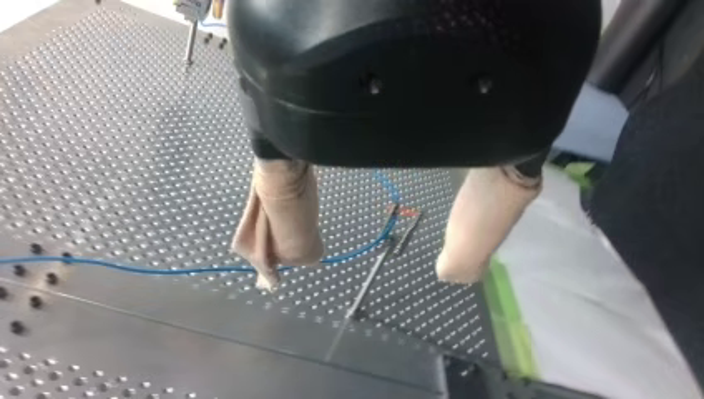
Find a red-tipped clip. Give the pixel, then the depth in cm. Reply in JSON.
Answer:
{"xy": [402, 218], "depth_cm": 78.7}

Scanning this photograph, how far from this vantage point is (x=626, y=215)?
1.02m

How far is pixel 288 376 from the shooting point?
501 mm

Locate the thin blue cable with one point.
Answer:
(168, 270)

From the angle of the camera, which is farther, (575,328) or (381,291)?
(575,328)

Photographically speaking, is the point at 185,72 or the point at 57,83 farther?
the point at 185,72

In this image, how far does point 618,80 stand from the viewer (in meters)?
1.48

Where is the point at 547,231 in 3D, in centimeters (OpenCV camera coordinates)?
(35.0, 3.1, 93.5)

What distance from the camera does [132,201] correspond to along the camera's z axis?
608mm

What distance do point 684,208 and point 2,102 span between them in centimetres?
107.9

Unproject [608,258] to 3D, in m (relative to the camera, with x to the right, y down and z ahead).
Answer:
(0.472, 0.081, 0.954)

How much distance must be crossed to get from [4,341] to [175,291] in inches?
5.99

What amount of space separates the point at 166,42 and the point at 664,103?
0.95 meters

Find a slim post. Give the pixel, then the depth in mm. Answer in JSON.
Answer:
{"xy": [374, 270], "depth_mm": 552}

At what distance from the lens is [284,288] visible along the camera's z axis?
0.59 m

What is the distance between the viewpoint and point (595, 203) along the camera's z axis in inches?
43.77

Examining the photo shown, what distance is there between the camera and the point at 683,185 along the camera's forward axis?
90.7cm

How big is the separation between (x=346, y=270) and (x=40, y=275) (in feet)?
1.09

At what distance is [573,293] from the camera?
0.81 metres
